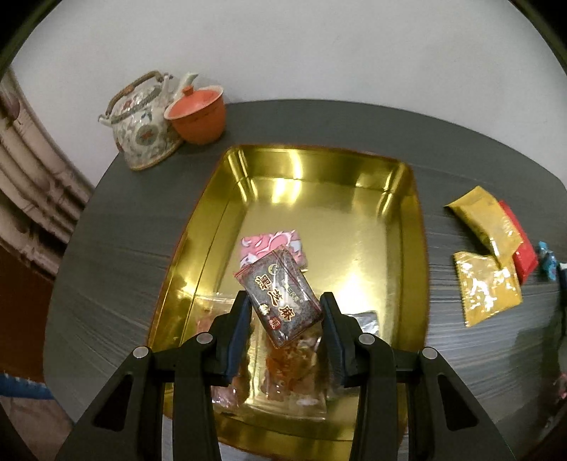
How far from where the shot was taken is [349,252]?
0.186 meters

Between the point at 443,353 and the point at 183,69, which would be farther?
the point at 183,69

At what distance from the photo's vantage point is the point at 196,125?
0.800ft

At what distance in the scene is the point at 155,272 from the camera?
0.201 meters

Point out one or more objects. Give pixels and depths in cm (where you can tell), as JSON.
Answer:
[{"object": "gold tin tray", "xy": [408, 220], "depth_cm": 16.9}, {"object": "pink pack", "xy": [269, 245]}, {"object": "yellow packs", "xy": [487, 287]}, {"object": "orange lidded cup", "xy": [197, 114], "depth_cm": 22.7}, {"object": "patterned teapot", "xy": [142, 124], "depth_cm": 23.1}, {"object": "dark brown sesame snack pack", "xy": [278, 296], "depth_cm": 10.9}]

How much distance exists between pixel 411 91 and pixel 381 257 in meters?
0.308

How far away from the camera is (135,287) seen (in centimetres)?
19.4

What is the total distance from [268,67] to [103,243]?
0.373 meters

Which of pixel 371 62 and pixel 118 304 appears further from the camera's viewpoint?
pixel 371 62

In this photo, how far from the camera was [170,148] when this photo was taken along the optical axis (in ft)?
0.936

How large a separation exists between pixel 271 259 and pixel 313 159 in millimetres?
124

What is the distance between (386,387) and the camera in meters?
0.050

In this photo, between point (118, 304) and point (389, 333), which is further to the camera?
point (118, 304)

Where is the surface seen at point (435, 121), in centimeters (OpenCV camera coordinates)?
(27.3, -21.2, 27.7)

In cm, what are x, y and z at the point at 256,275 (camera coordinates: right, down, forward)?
(-1.4, 1.9, 11.3)

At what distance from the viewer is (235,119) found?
316 mm

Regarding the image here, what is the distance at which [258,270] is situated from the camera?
114mm

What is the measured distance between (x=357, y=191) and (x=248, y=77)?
28.2cm
